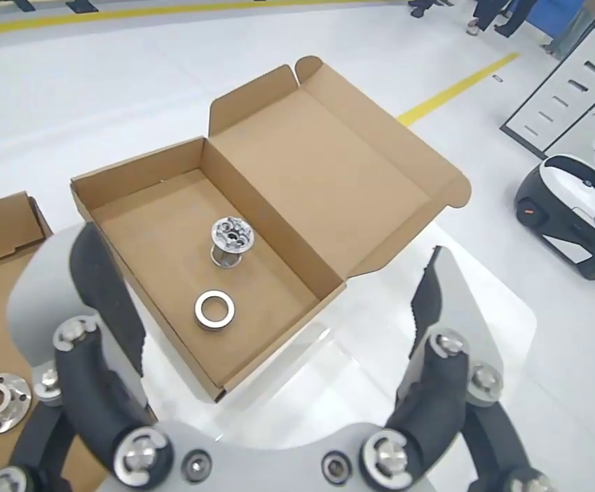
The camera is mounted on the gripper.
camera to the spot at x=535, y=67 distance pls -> 142.8 inches
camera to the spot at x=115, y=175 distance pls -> 16.8 inches
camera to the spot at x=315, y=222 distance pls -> 19.1 inches
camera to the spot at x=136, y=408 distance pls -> 2.9 inches
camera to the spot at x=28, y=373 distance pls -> 12.4 inches
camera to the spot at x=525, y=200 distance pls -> 72.2 inches
